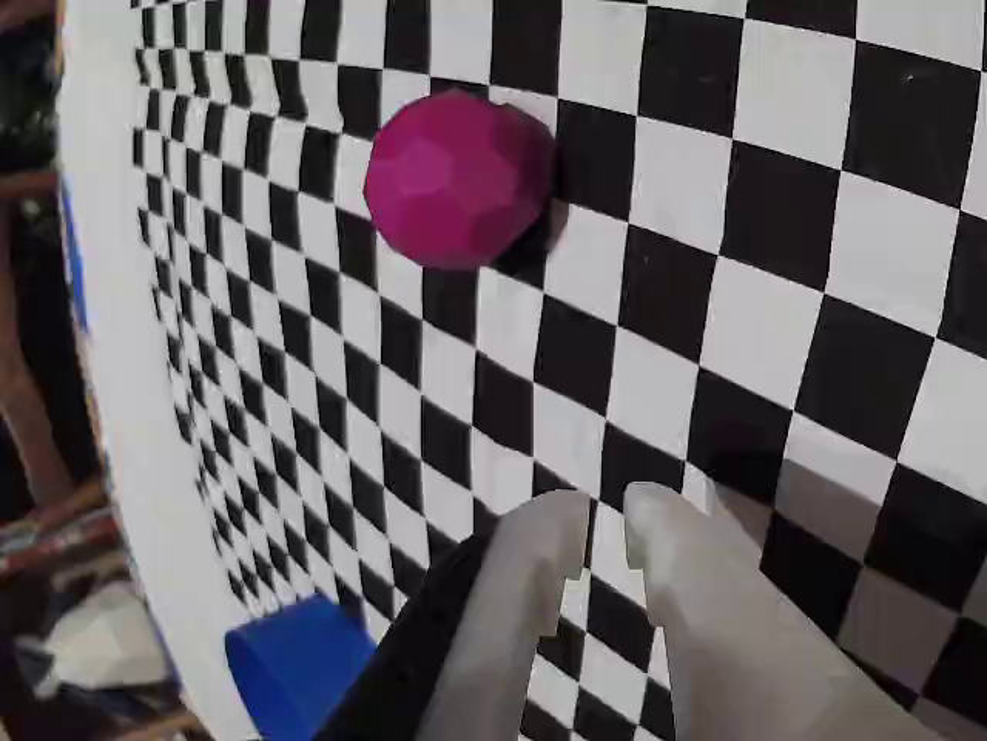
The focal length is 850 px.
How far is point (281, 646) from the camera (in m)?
0.278
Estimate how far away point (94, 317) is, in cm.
49.9
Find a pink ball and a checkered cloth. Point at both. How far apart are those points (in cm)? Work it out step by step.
Pink ball: pixel (457, 184), depth ≈ 13.8 cm
Checkered cloth: pixel (751, 312), depth ≈ 13.4 cm
Gap in the image plane ≈ 5.3 cm
Depth gap = 13.8 − 13.4 = 0.4 cm
Straight-line distance = √(gap in the image plane² + depth gap²) = √(5.3² + 0.4²) = 5.3 cm
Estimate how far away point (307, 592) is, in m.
0.324
